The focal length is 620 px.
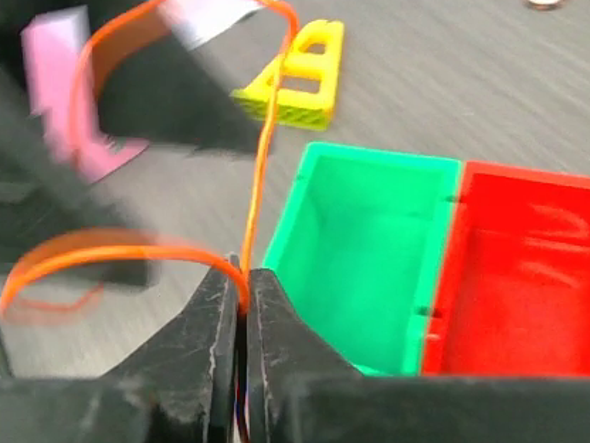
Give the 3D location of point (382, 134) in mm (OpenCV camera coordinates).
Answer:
(82, -83, 587)

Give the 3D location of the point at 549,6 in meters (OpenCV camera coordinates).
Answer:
(0.257, -0.218, 0.632)

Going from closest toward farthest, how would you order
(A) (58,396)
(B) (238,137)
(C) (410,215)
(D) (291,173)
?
(A) (58,396), (B) (238,137), (C) (410,215), (D) (291,173)

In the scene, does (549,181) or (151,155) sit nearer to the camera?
(549,181)

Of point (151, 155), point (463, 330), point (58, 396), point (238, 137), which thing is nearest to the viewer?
point (58, 396)

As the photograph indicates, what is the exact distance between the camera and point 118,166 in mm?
631

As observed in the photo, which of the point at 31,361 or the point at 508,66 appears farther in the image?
the point at 508,66

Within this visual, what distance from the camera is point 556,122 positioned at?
55.7cm

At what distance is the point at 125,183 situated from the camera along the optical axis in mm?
619

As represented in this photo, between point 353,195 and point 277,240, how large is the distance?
0.338ft

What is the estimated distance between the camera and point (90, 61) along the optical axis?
23.3cm

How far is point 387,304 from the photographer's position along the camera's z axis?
49.2cm

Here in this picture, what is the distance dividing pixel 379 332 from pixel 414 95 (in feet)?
0.813

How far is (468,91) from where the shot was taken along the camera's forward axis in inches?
23.41

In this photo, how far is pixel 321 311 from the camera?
500 millimetres

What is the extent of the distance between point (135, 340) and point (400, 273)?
0.757ft

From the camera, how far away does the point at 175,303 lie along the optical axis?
533 millimetres

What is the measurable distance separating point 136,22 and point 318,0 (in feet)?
1.736

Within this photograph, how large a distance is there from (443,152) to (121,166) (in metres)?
0.323

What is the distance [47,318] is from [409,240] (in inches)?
13.05

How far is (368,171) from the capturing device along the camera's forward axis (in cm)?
48.9

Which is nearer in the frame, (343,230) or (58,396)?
(58,396)

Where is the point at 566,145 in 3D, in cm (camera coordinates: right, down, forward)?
(23.3, -6.6, 54.1)
